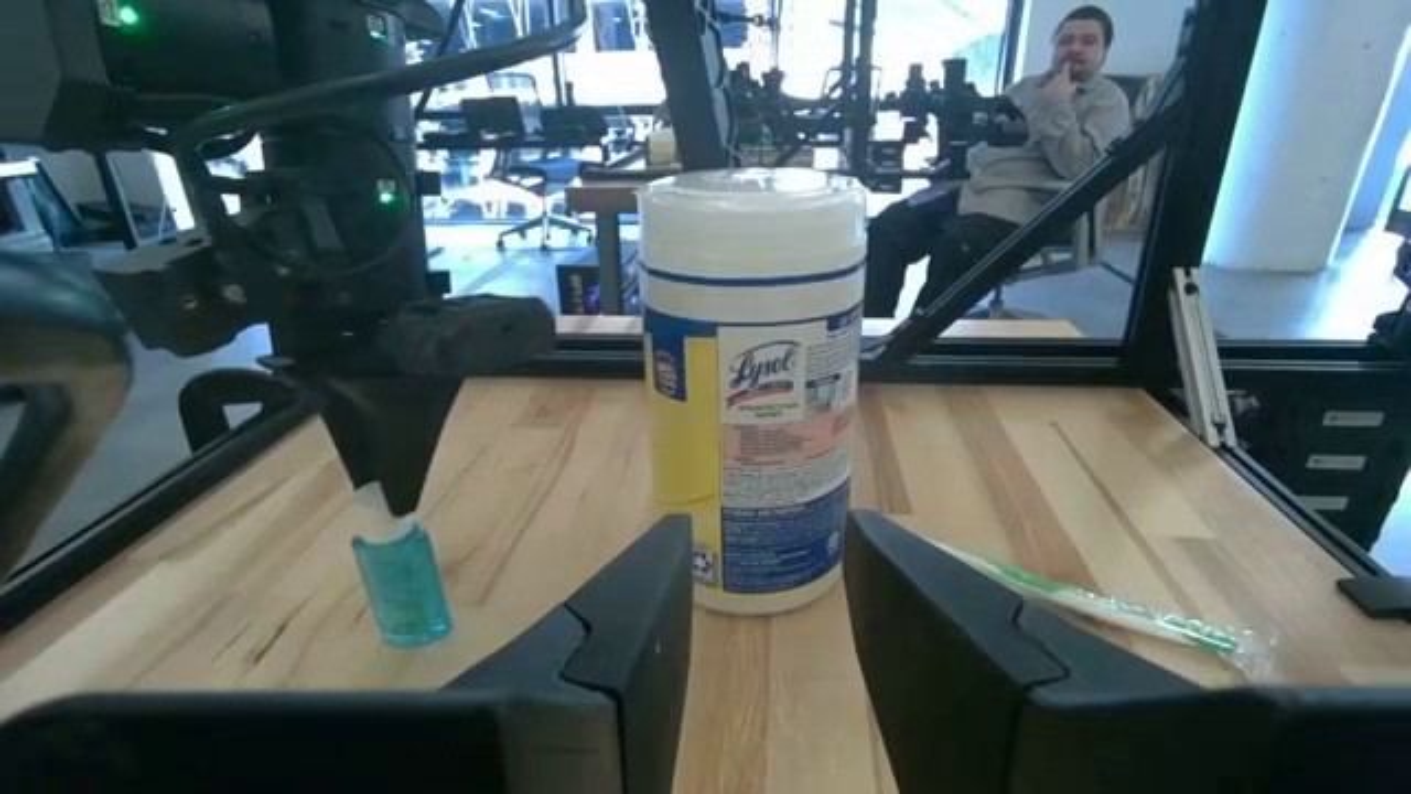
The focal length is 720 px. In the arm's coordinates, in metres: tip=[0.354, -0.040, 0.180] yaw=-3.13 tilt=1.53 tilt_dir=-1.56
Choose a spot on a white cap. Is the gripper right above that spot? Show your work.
White cap: at (752, 221)
Spot straight below the gripper: below the image
Error right in the image ≈ 0.006 m
Error up in the image ≈ 0.204 m
Image right, in the arm's axes = (cos(yaw), sin(yaw)) = (cos(-3.13), sin(-3.13)) = (-1.000, -0.012)
Image up, in the arm's axes = (-sin(yaw), cos(yaw)) = (0.012, -1.000)
Move = error right * image right + error up * image up = 0.006 * (-1.000, -0.012) + 0.204 * (0.012, -1.000) = (-0.004, -0.204) m
Goal = tip + move = (0.354, -0.040) + (-0.004, -0.204) = (0.350, -0.244) m
Length of the move = sqrt((-0.004)^2 + (-0.204)^2) = 0.204 m
Lined up (within 0.02 m)? 0.204 >= 0.02, so no
